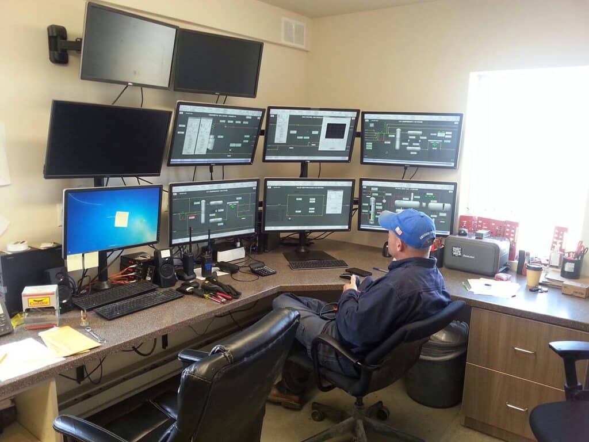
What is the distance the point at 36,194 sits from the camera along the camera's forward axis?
7.06 ft

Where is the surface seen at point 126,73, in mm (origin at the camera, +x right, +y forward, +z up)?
(-811, 2205, 708)

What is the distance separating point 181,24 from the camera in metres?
2.67

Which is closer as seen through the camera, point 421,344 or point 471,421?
point 421,344

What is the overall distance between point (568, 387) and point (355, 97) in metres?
2.35

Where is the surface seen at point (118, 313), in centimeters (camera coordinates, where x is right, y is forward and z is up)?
(-75, 196, -40)

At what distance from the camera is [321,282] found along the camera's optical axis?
8.25ft

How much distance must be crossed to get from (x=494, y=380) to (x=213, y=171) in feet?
6.75

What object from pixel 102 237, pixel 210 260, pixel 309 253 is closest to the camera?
pixel 102 237

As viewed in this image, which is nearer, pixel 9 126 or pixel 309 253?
pixel 9 126

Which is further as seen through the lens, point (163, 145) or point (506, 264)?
point (506, 264)

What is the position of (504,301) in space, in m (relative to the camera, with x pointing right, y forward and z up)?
(1.06, 2.32, -0.41)

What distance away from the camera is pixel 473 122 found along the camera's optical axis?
303cm

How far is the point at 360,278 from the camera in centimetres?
261

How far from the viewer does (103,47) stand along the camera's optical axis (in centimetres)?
207

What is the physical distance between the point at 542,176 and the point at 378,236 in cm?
116

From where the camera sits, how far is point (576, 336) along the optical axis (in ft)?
6.90

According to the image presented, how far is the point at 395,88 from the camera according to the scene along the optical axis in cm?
326

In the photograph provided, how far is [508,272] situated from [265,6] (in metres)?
2.37

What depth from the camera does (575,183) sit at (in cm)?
272

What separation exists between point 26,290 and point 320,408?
5.23 ft

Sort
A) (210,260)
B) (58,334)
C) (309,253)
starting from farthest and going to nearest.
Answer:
(309,253) → (210,260) → (58,334)

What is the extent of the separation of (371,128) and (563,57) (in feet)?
3.79
